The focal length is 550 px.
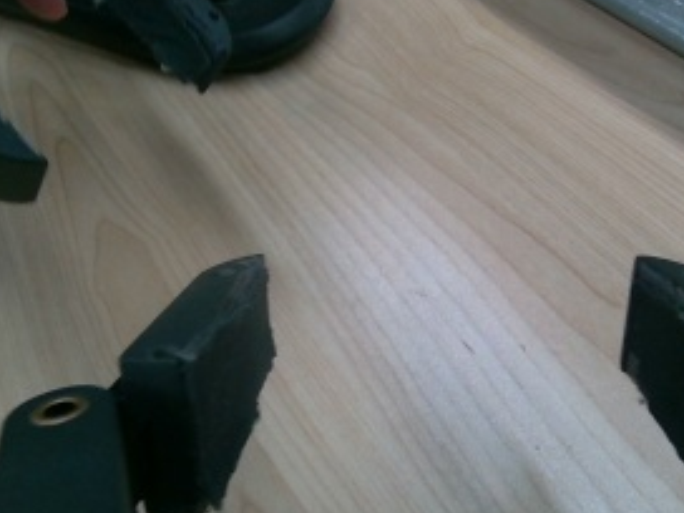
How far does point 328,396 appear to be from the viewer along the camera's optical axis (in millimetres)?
171

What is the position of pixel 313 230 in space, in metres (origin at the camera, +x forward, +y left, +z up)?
(0.208, 0.010, 0.010)

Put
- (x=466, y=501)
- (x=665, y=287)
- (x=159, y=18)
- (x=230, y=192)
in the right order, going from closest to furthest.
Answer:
(x=665, y=287) → (x=466, y=501) → (x=159, y=18) → (x=230, y=192)

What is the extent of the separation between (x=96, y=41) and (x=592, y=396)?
284mm

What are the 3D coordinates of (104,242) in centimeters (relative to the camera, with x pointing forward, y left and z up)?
(22.2, 9.0, 0.5)

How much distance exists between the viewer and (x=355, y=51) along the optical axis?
0.26m

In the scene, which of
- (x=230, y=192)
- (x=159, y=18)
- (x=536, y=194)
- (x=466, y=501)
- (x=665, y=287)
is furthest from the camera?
(x=230, y=192)

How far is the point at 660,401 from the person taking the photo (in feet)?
0.27

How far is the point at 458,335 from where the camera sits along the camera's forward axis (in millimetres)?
174

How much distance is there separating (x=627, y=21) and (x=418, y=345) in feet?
0.61

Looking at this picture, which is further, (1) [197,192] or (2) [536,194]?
(1) [197,192]

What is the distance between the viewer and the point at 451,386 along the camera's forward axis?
0.543ft

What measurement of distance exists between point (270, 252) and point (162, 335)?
13.2cm

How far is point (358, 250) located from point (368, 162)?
0.04m

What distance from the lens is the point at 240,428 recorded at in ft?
0.28

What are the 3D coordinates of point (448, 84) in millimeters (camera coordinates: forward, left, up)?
(239, -48, 76)

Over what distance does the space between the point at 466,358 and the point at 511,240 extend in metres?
0.05

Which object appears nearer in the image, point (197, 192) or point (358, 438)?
point (358, 438)

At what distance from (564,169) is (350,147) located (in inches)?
3.39

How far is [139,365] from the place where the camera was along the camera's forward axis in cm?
6.9

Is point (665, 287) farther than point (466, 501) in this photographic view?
No

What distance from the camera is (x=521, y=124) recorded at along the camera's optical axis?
0.720 ft

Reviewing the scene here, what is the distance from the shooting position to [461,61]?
0.25m
